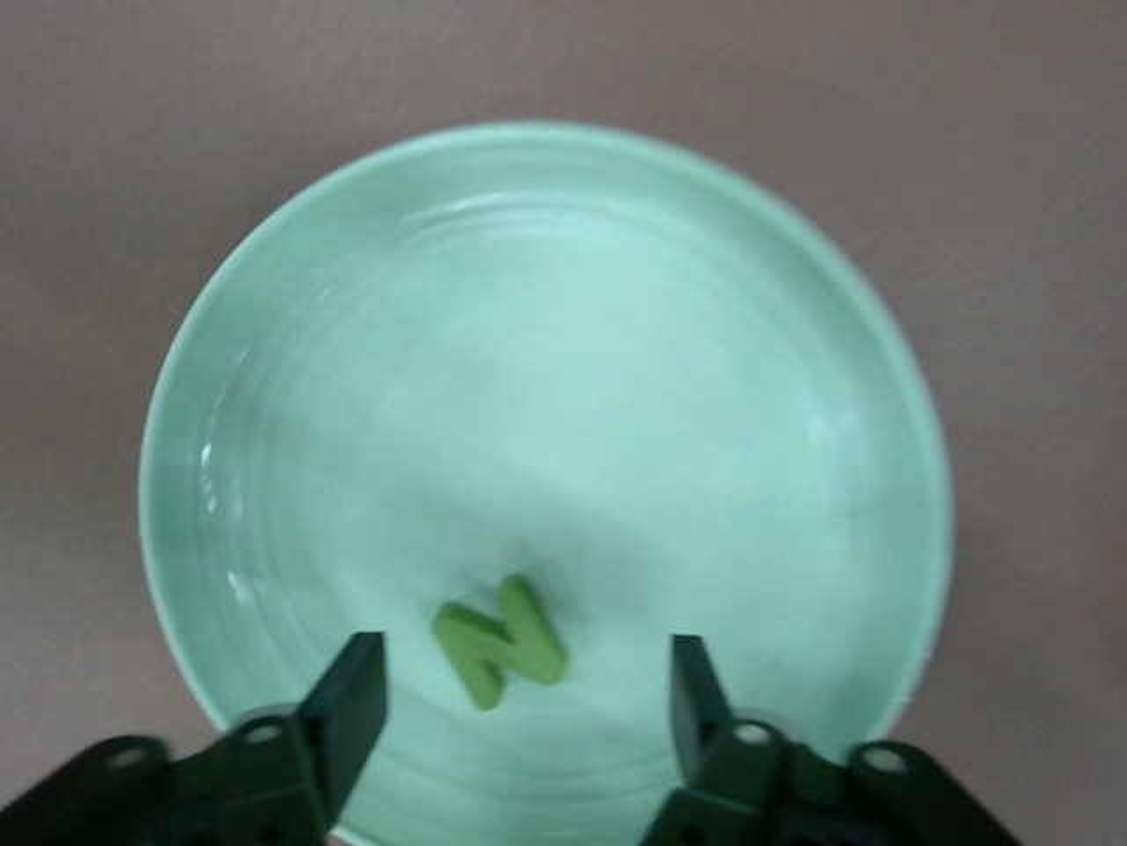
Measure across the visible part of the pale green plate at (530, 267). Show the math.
Real span: about 19.4 cm
Edge pixels: (139, 484), (948, 484)
Apparent span = 948 - 139 = 809 px
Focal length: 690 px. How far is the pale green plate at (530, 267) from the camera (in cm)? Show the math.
Depth = focal length * real span / apparent span = 690 * 19.4 / 809 = 16.5 cm
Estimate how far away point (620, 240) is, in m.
0.166
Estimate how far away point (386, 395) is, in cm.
18.3
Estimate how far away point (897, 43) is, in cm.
16.0
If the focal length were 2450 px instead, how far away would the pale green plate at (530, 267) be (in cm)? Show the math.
Depth = focal length * real span / apparent span = 2450 * 19.4 / 809 = 58.8 cm
